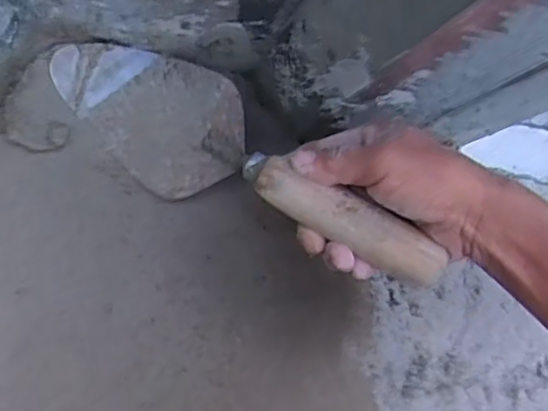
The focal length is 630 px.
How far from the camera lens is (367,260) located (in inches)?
14.67

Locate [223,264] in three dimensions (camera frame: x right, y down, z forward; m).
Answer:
(-0.035, 0.040, 0.438)

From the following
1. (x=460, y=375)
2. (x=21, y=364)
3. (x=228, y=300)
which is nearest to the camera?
(x=21, y=364)

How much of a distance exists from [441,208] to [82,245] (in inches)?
8.97

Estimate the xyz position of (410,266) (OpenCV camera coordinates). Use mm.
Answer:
(80, 36, 367)

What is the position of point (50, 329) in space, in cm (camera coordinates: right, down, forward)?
(-13.9, 7.7, 40.1)

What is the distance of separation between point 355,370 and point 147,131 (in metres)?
0.223

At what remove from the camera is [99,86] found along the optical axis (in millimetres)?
432

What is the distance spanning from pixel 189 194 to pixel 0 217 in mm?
118

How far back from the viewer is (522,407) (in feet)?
1.663

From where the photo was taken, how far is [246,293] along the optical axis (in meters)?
0.439

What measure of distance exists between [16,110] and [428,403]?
1.190ft

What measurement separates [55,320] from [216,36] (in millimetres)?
207

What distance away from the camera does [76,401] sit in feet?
1.307

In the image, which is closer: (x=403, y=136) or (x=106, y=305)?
(x=403, y=136)

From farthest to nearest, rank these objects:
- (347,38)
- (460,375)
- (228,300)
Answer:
(460,375), (228,300), (347,38)

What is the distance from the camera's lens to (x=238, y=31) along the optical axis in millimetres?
406

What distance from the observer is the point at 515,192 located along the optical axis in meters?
0.344

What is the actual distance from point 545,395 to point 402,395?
0.435ft

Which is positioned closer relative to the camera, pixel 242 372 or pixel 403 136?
pixel 403 136

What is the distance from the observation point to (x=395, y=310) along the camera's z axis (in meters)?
0.499

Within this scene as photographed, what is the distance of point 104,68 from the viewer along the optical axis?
43.3cm

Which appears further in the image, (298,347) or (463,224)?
(298,347)
